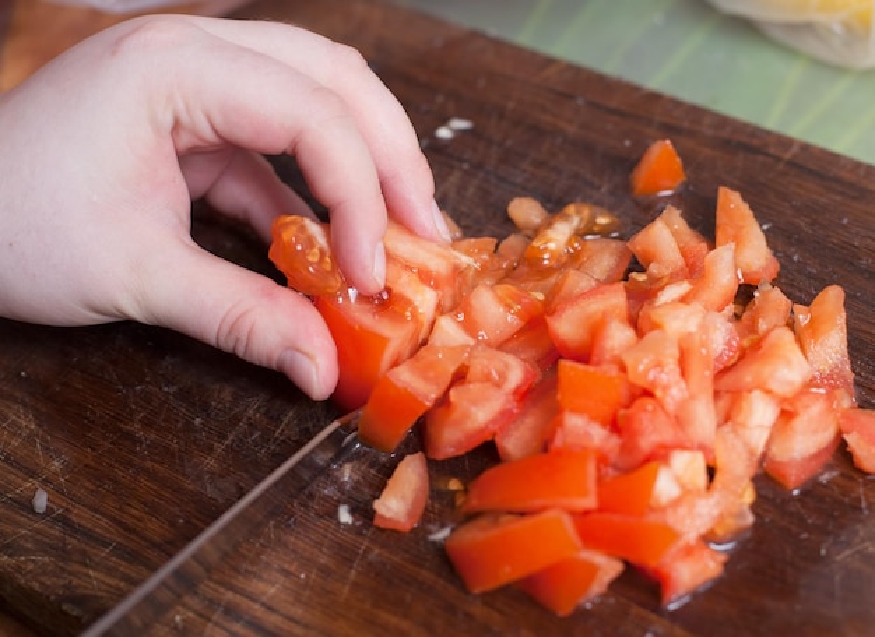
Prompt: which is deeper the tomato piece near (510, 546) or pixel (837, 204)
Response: pixel (837, 204)

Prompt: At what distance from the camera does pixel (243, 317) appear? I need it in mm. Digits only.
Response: 473

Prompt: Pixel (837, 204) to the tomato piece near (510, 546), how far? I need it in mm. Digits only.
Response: 198

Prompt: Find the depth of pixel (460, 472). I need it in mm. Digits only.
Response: 478

